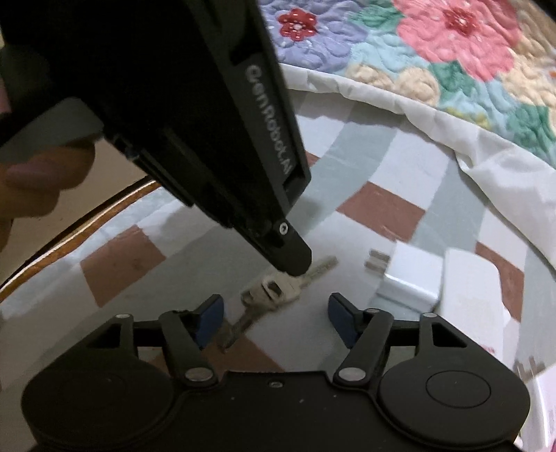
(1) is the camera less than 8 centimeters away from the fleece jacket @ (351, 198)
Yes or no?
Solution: no fleece jacket in this image
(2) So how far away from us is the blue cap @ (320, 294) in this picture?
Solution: not in view
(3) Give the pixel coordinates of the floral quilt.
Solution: (434, 59)
